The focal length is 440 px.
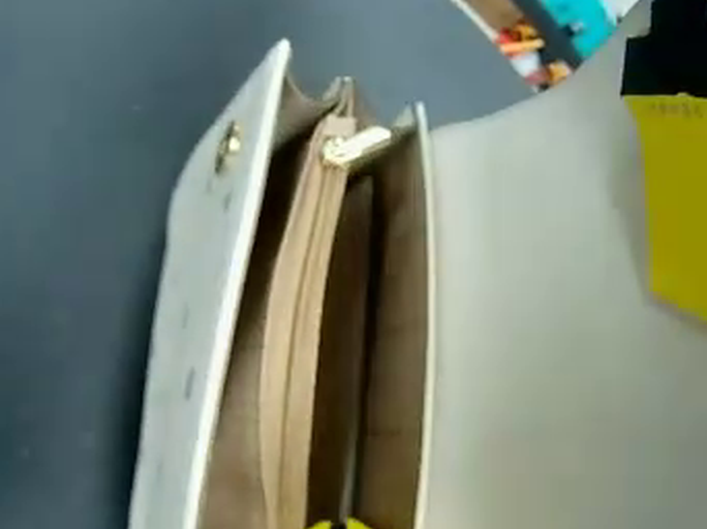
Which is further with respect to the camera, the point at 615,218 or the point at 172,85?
the point at 172,85

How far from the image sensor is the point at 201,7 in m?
0.255

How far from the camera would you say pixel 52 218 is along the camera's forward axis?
0.555 ft

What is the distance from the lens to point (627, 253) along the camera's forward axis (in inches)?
3.23

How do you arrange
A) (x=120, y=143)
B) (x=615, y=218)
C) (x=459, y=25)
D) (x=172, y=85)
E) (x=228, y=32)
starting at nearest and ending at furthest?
1. (x=615, y=218)
2. (x=120, y=143)
3. (x=172, y=85)
4. (x=228, y=32)
5. (x=459, y=25)

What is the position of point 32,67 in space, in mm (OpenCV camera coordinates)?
(-166, -119, 173)

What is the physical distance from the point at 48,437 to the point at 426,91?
0.406m

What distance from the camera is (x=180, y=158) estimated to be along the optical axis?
222mm

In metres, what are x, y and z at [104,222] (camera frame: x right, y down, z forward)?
(-0.117, -0.025, 0.186)

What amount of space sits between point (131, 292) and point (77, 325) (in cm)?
3.0

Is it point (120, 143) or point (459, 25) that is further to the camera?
point (459, 25)

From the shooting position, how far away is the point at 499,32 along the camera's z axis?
2.694 m

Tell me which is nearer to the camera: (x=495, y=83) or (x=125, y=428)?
(x=125, y=428)

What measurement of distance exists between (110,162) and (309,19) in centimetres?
21.2

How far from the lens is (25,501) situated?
0.415 feet

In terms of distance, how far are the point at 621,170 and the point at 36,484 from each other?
0.229m

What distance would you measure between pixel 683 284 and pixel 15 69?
11.07 inches

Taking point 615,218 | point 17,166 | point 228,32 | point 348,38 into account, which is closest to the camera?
point 615,218

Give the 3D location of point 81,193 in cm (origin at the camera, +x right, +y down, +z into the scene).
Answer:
(-12.8, -4.1, 18.1)

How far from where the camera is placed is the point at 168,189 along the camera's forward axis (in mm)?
213

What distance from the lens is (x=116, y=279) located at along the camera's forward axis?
18.4 cm

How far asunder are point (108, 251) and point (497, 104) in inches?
19.03

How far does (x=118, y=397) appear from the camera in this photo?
16.9cm
